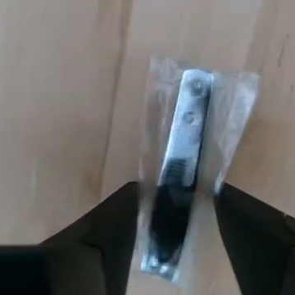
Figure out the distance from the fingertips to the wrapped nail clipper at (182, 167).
Close to 1.7 cm.
